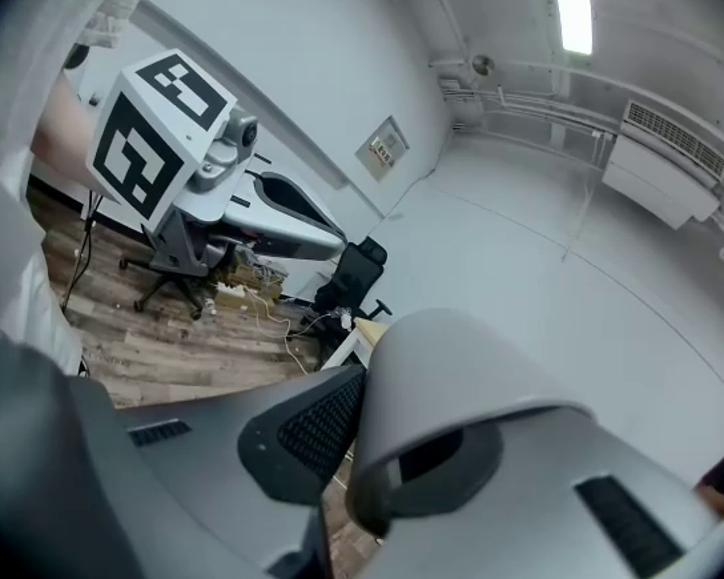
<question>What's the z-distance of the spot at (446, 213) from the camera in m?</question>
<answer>1.84</answer>
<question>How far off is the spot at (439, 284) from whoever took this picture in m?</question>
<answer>1.72</answer>
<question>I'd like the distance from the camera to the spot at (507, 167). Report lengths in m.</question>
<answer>1.53</answer>
